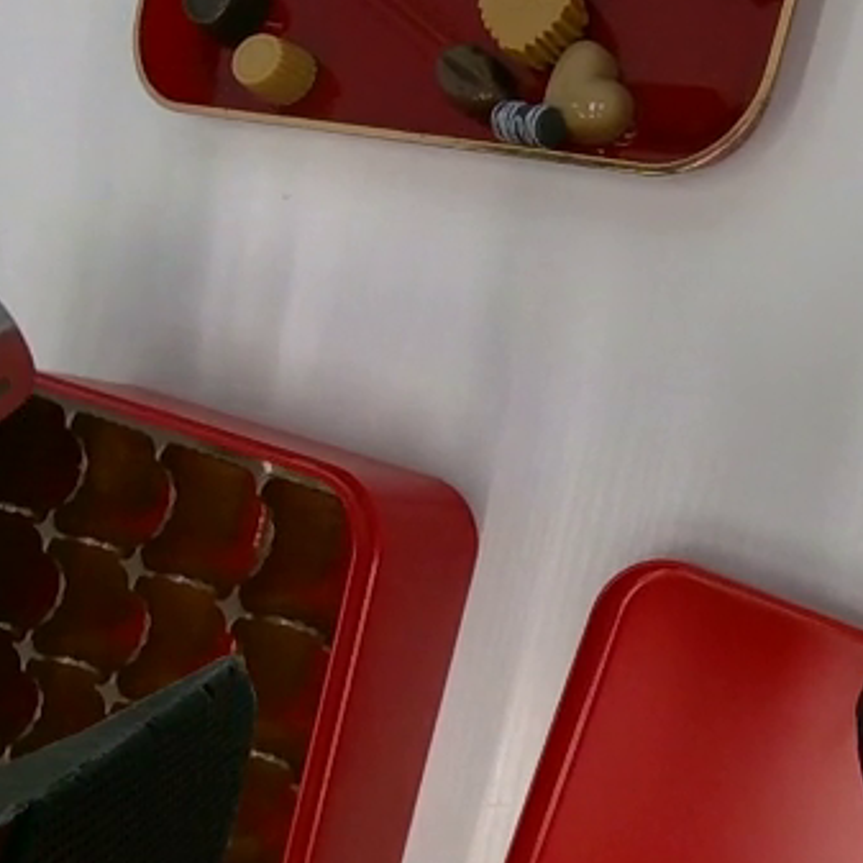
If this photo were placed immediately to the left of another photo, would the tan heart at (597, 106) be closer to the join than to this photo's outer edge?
yes
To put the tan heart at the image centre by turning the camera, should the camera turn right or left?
right
